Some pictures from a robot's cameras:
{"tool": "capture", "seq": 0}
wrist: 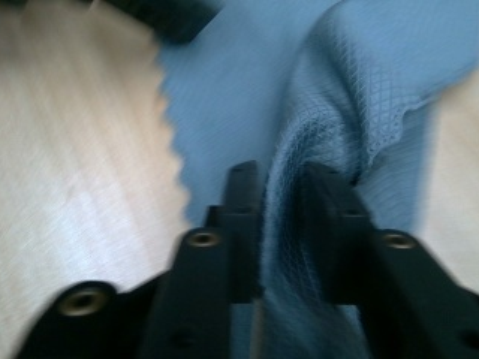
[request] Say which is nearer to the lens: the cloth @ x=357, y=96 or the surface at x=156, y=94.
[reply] The cloth @ x=357, y=96.
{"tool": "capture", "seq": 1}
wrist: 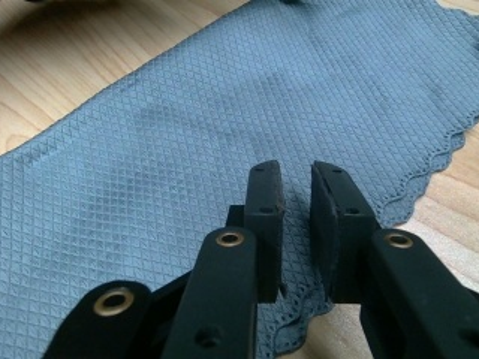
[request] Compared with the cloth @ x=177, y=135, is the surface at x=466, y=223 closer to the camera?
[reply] Yes.
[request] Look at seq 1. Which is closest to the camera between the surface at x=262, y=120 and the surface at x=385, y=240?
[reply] The surface at x=385, y=240.
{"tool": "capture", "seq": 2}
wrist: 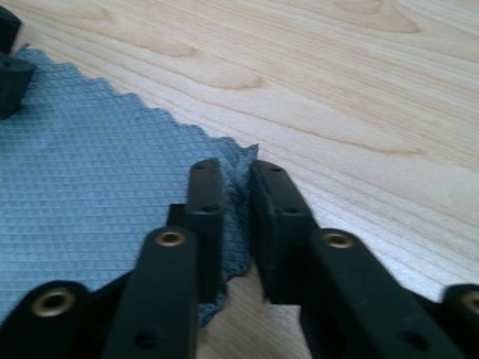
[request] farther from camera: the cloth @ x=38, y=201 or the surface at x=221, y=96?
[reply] The surface at x=221, y=96.
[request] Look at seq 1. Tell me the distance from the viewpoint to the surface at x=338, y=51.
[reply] Around 151 mm.
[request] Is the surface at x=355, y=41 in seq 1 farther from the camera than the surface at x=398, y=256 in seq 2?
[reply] Yes.
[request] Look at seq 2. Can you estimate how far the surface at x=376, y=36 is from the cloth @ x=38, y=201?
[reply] Around 151 mm.
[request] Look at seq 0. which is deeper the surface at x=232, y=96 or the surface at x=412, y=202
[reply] The surface at x=232, y=96.
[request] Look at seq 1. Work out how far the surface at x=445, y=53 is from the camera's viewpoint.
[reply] Around 143 mm.
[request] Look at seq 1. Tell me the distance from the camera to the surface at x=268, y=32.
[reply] Around 162 mm.
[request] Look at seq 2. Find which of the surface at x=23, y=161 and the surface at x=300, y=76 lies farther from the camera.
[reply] The surface at x=300, y=76.
